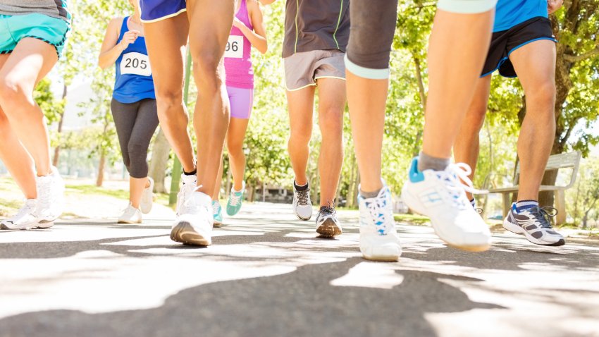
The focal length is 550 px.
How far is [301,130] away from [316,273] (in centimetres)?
289

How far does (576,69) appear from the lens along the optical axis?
14.9m

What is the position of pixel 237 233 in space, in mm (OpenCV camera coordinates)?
(-461, 481, 4055)

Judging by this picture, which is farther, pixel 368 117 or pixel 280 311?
pixel 368 117

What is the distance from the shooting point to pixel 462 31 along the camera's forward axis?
2.13 m

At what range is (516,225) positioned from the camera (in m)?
3.47

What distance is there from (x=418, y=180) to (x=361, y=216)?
0.37 meters

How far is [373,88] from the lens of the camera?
8.34ft

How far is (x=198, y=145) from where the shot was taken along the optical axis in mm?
2959

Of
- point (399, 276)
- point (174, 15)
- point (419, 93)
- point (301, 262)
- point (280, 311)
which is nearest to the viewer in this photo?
point (280, 311)

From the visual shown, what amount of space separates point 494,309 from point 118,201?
9656 mm

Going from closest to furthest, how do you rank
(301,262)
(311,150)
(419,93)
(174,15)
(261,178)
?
(301,262)
(174,15)
(419,93)
(311,150)
(261,178)

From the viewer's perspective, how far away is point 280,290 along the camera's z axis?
1559 mm

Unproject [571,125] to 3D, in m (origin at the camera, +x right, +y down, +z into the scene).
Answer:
(8.32, -1.31, 16.81)

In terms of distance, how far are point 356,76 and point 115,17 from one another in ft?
13.8

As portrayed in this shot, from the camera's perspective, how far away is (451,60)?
2166mm

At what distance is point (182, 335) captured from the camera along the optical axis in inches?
41.9

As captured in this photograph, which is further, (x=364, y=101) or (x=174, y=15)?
(x=174, y=15)

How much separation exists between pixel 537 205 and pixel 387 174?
42341mm

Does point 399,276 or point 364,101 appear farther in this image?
point 364,101

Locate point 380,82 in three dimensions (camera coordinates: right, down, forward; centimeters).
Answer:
(38, -40, 255)

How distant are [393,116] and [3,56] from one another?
24237 mm

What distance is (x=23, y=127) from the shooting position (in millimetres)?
3666
